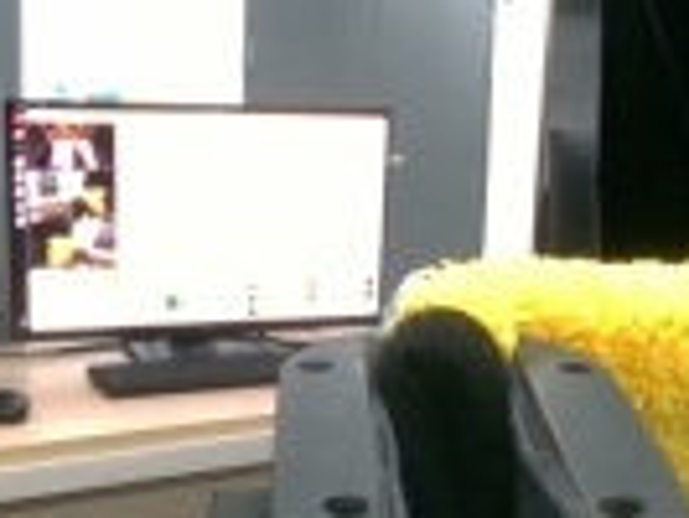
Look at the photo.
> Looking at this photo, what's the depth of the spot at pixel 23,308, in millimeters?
1674 mm
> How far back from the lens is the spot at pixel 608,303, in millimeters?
118 mm
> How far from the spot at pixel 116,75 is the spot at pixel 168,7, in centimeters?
34.7 cm
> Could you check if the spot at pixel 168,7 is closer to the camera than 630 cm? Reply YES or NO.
YES
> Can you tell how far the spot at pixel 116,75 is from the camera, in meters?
4.471 m
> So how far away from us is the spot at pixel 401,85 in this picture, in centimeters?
526.0 cm
